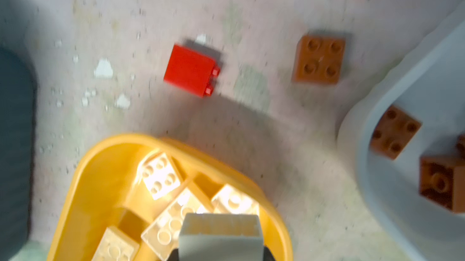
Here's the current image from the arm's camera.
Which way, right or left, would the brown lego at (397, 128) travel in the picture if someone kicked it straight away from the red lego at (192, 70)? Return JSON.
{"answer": "right"}
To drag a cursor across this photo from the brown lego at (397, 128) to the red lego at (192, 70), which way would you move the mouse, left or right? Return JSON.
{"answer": "left"}
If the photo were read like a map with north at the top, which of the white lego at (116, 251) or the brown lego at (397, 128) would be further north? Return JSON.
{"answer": "the brown lego"}
